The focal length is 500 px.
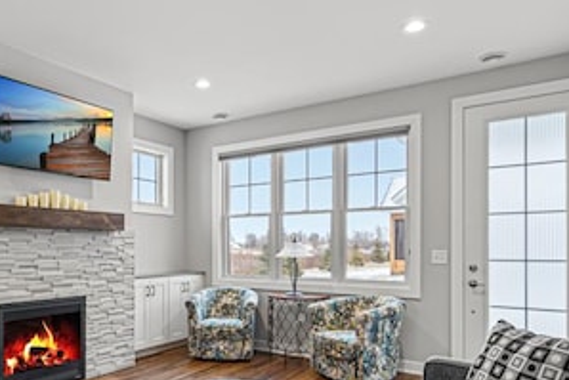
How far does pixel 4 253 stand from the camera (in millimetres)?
3402

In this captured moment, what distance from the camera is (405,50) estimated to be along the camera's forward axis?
405 cm

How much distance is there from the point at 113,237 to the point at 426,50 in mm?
2995

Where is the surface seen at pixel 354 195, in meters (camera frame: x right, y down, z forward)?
(0.65, 0.08, 5.18)

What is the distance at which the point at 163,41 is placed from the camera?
3665 mm

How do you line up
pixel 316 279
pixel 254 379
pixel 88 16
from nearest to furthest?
1. pixel 88 16
2. pixel 254 379
3. pixel 316 279

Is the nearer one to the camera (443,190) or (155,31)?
(155,31)

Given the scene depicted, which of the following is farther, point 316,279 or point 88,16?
point 316,279

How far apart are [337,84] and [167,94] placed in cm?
159

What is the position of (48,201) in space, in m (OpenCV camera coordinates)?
(-1.86, 0.09, 3.72)

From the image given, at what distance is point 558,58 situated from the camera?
431 centimetres

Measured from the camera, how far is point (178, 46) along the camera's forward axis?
3.77 metres

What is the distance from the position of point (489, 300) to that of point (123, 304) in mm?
3140

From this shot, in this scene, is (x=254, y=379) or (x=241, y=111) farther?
(x=241, y=111)

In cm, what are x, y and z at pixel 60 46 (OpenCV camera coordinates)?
(-170, -106, 367)

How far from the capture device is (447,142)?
4.64m

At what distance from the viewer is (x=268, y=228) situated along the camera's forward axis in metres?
5.62

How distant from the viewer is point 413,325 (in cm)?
462

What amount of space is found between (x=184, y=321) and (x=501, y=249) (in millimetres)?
3195

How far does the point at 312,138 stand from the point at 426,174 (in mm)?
1212

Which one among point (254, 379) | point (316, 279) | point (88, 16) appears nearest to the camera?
point (88, 16)

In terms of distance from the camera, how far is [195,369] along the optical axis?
173 inches

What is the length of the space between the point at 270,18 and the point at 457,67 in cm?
183
